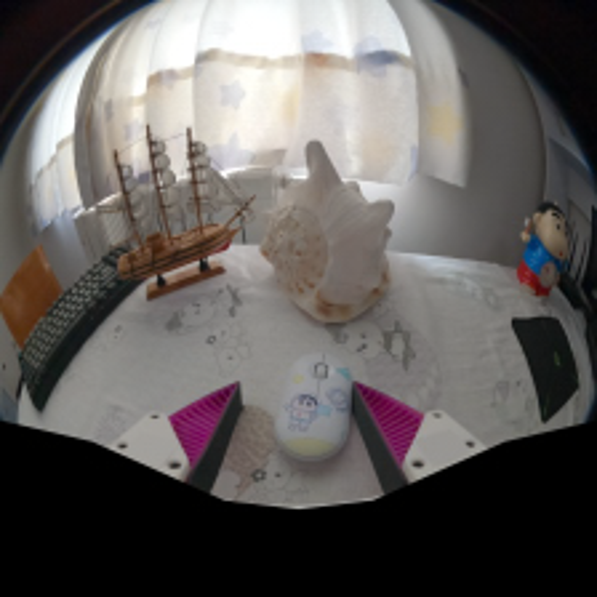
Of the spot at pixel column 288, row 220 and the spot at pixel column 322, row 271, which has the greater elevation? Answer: the spot at pixel column 288, row 220
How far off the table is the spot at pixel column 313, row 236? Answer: 86 millimetres
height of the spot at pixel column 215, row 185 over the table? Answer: 135 millimetres
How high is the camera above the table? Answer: 200 millimetres
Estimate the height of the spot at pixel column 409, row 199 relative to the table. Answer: 42 millimetres
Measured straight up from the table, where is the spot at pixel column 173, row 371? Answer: 0 millimetres
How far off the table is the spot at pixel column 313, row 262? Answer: 60 millimetres
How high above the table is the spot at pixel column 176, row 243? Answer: 70 millimetres
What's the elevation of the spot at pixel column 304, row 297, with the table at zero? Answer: 16 millimetres
